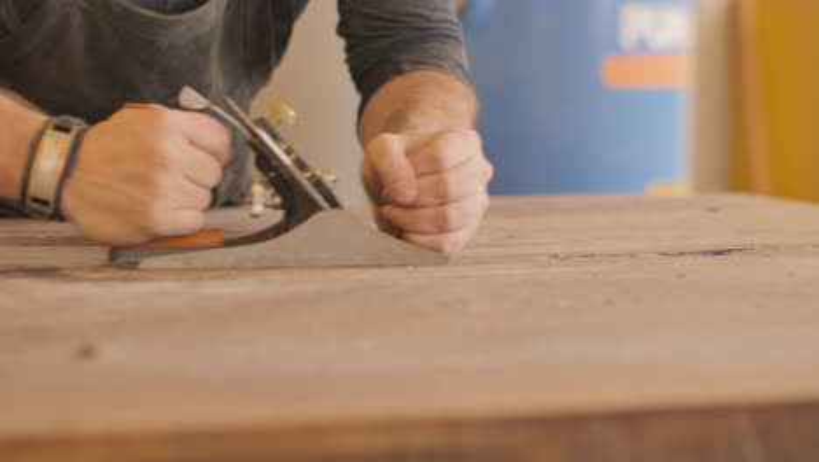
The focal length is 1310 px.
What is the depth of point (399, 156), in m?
0.917
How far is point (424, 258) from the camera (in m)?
0.918
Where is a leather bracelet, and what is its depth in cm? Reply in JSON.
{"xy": [49, 167], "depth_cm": 90.9}
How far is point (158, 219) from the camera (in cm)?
89.1
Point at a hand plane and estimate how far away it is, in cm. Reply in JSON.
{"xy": [293, 231], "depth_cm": 90.3}
